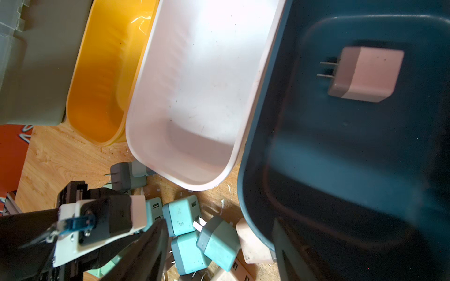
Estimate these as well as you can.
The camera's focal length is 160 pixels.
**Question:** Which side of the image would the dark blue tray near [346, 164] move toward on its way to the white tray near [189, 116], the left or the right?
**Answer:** left

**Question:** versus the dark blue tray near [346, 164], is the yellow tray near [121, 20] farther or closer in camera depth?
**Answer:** farther

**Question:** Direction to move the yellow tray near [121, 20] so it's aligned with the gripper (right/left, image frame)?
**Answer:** right

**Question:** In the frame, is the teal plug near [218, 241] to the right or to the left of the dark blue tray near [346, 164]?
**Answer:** left

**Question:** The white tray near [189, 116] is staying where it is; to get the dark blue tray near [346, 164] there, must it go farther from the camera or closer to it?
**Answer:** farther

